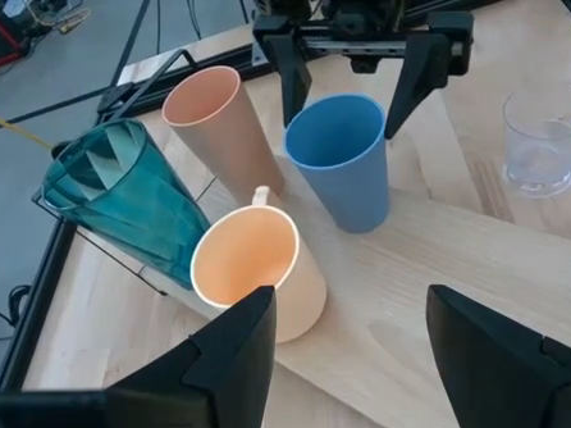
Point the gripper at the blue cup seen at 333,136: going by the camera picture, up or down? Up, in the image.
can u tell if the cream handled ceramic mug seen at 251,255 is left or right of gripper Going by the photo, left.
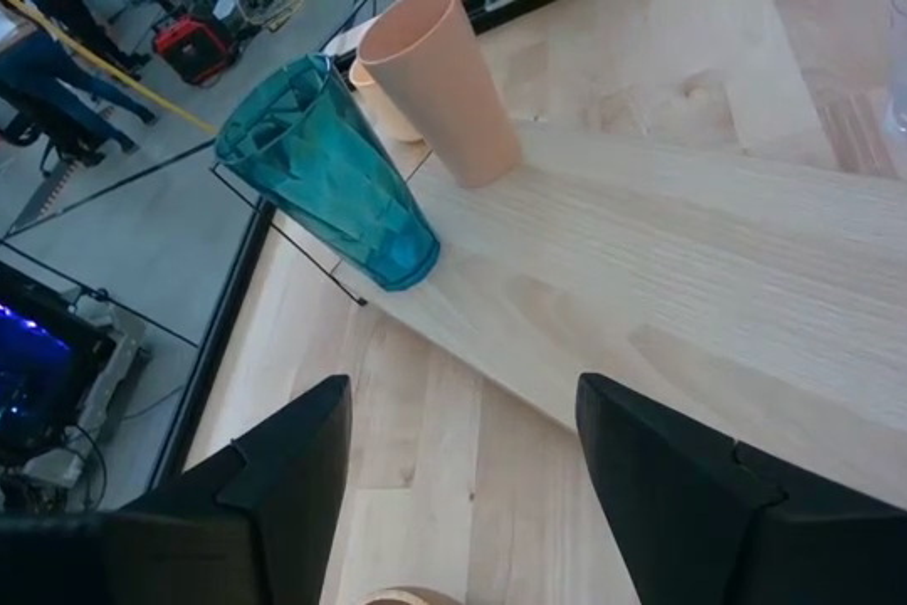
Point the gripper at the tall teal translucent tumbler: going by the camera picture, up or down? Up, in the image.
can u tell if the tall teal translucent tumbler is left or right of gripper Going by the photo, left.
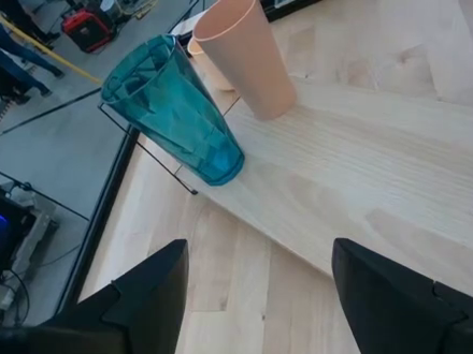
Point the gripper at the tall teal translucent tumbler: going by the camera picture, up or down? Up, in the image.
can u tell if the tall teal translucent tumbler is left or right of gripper Going by the photo, left.
